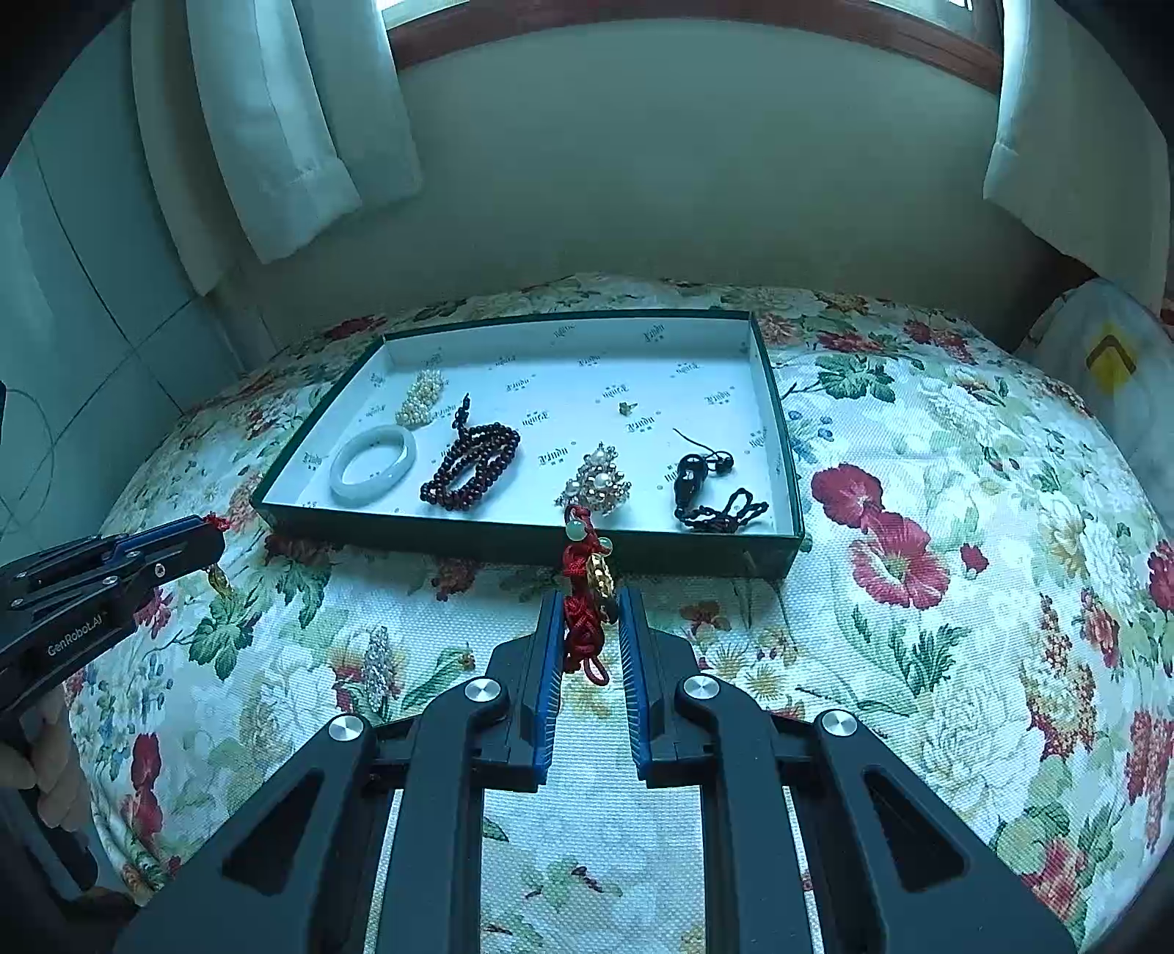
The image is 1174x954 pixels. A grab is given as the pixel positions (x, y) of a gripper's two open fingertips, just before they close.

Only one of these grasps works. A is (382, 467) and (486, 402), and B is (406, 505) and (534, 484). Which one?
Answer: B

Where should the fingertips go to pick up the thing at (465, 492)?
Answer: [[410, 506], [524, 428]]

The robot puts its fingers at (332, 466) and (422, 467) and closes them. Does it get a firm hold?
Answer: Yes

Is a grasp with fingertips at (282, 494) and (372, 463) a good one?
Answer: No

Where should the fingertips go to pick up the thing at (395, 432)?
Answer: [[324, 500], [426, 432]]

